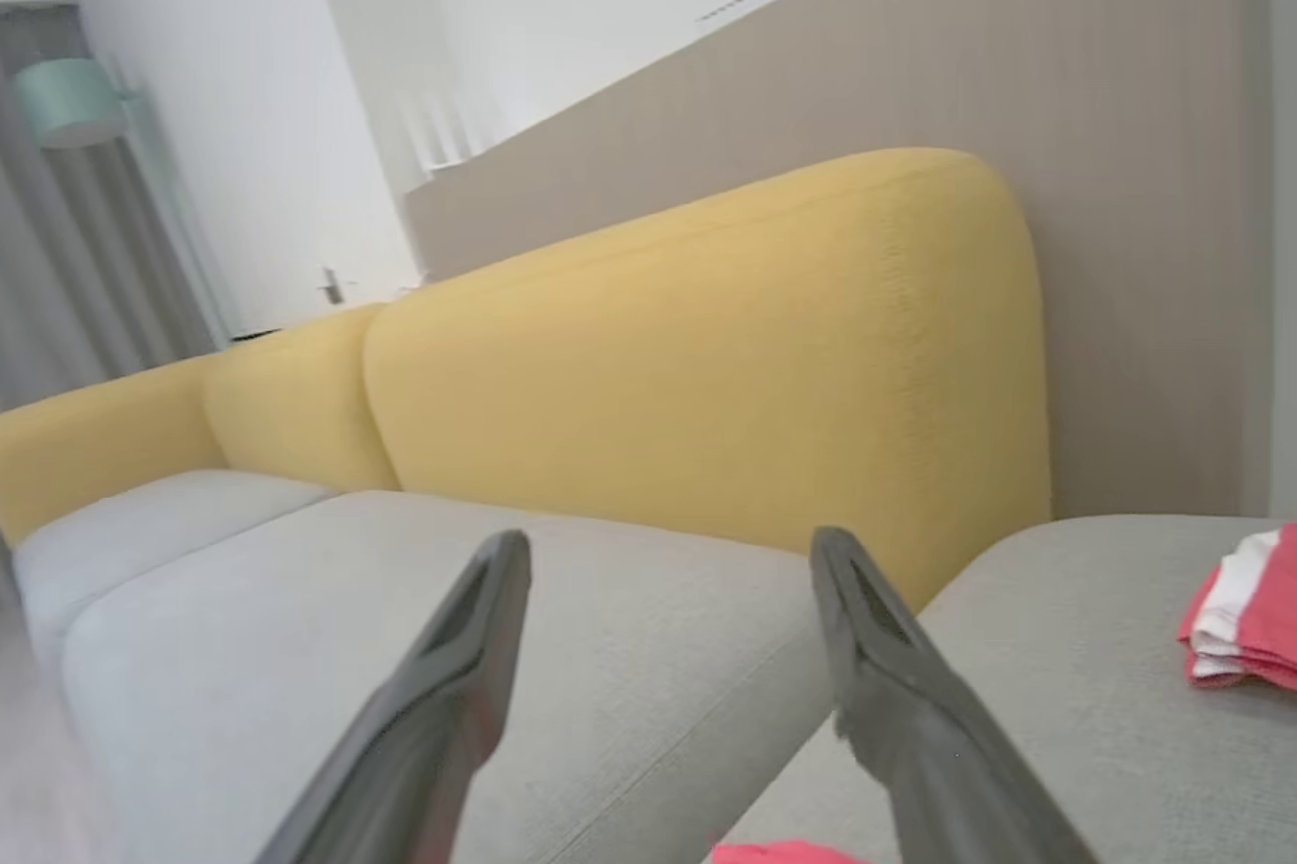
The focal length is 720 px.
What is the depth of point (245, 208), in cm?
219.6
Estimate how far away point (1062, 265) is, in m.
0.758
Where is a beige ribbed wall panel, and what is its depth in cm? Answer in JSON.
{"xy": [1051, 65], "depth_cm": 69.4}
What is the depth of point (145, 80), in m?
2.380
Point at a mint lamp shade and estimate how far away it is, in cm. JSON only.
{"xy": [70, 99], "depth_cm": 219.1}
